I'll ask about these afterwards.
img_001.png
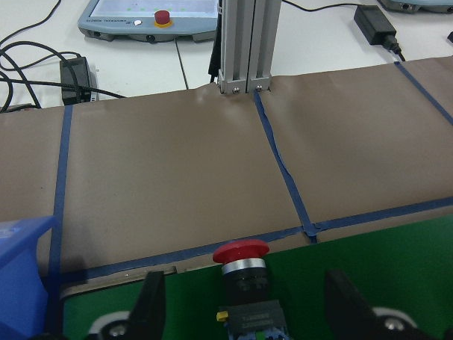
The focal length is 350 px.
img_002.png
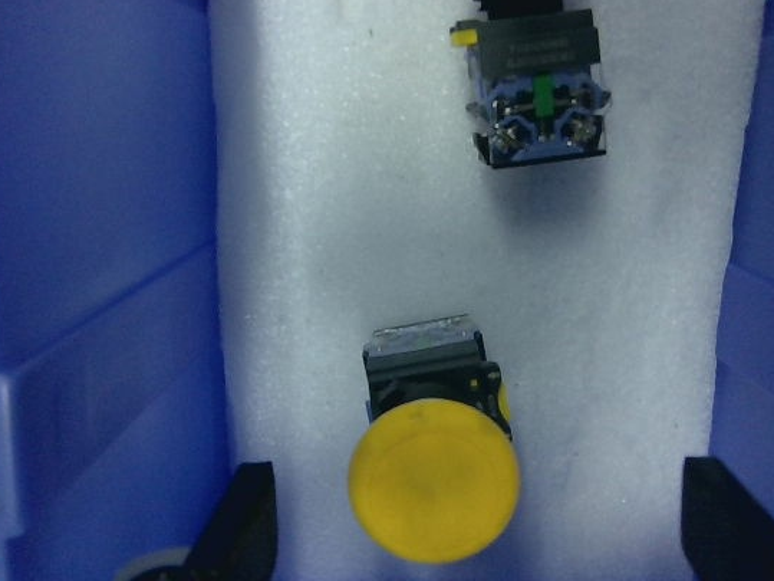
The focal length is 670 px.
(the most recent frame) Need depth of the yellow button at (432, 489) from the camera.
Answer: I'd say 5.7 inches.
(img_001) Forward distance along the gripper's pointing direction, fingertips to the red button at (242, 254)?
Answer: Roughly 3.2 inches ahead of the tips.
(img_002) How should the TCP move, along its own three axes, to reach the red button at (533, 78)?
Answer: I'd say 0.7 inches right, 3.8 inches up and 1.2 inches forward.
